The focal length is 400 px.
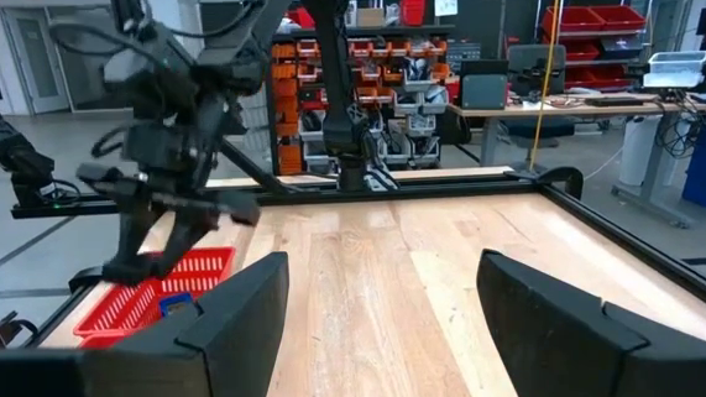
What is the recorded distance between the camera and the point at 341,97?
0.687 metres

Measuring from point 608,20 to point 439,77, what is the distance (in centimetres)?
344.7

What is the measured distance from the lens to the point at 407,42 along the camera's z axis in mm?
2249

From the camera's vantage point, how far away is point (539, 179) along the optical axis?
78.9 cm

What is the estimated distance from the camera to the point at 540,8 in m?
4.546

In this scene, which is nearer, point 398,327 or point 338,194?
point 398,327

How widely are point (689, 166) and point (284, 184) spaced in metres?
3.310

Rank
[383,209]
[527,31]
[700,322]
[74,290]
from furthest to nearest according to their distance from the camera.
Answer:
[527,31] → [383,209] → [74,290] → [700,322]

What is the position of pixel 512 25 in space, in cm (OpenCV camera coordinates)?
(180.8, -196.7, 457.1)

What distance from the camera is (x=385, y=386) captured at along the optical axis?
34.8 cm

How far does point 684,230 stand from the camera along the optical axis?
2.525 meters

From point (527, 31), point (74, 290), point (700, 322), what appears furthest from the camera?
point (527, 31)

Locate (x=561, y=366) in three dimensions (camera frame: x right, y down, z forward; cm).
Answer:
(3.7, 3.0, 7.2)

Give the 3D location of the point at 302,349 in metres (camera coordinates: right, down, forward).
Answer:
(-0.050, 0.149, 0.392)

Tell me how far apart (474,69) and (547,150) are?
1.977m

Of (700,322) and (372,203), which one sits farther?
(372,203)

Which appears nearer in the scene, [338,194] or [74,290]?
[74,290]

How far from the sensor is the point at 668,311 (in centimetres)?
43.7

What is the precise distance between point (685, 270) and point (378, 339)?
0.381 metres

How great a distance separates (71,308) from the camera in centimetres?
46.1

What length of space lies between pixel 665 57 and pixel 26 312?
363.2cm

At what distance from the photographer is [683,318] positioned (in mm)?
425

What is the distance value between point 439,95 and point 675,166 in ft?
6.117
